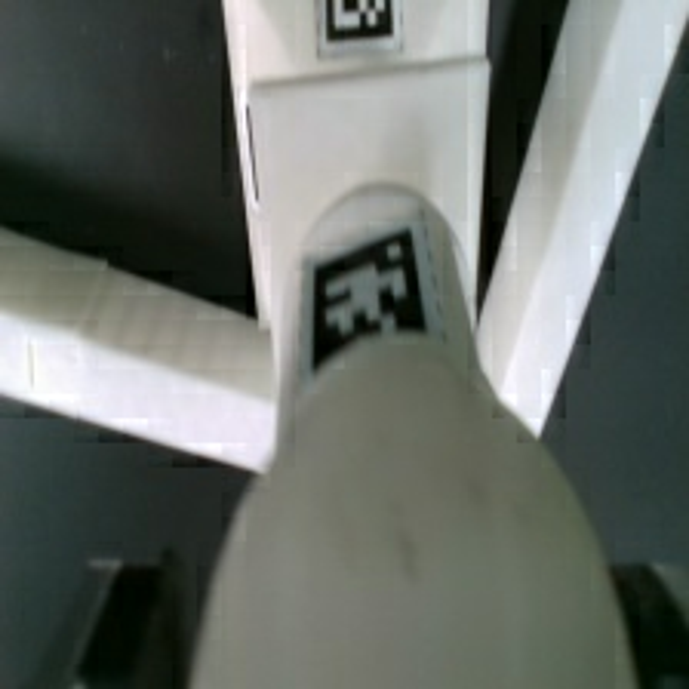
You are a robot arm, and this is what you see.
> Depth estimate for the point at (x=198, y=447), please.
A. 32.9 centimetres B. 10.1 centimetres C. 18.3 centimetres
C
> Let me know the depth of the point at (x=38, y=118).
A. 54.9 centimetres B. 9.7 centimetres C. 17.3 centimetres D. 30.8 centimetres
C
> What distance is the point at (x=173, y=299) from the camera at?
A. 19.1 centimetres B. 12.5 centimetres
A
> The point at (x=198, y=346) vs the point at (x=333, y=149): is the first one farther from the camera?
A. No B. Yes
B
